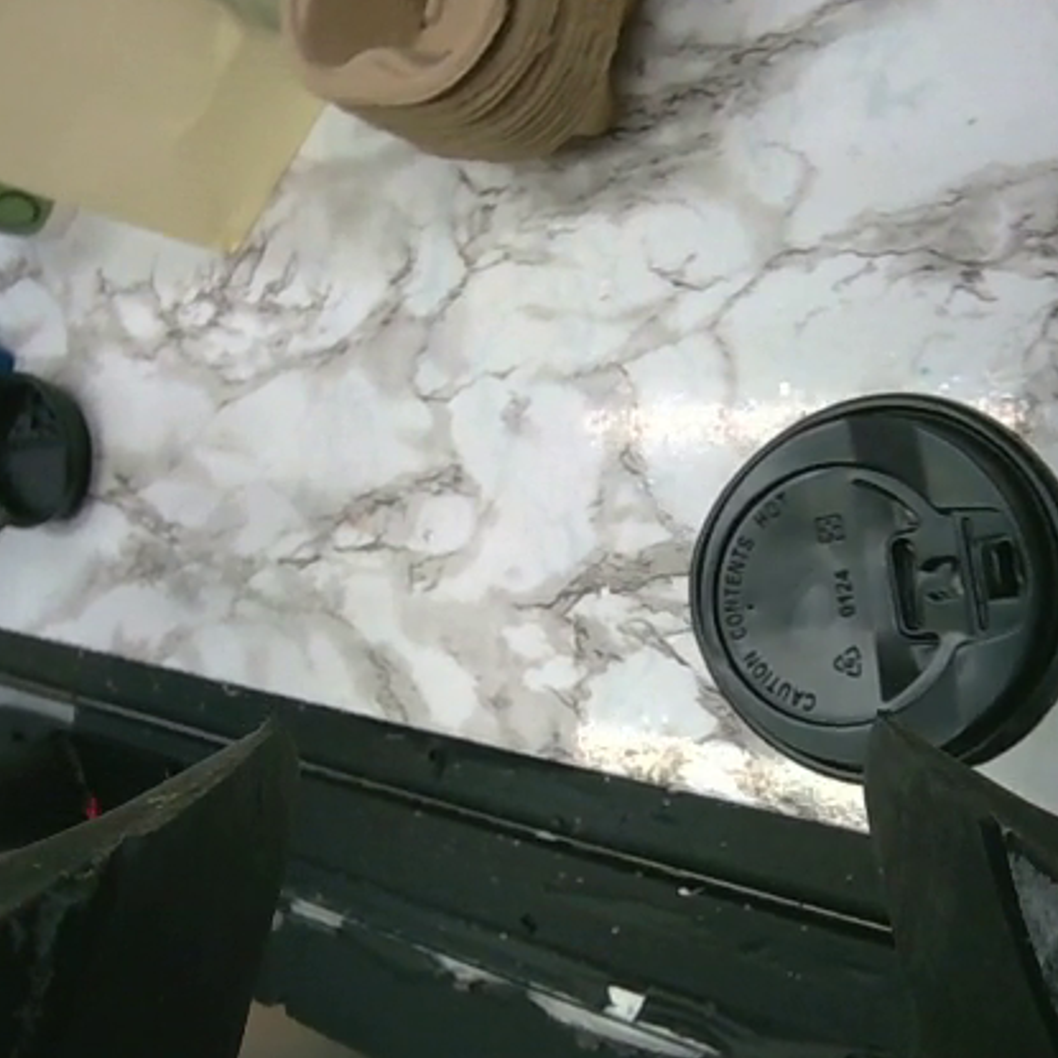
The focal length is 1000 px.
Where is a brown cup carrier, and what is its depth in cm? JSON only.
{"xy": [472, 75], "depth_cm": 31.4}
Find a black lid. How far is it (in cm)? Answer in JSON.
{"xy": [893, 559], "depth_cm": 22.0}
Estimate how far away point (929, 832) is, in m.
0.118
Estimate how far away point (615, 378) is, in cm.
39.3
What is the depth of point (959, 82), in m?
0.321
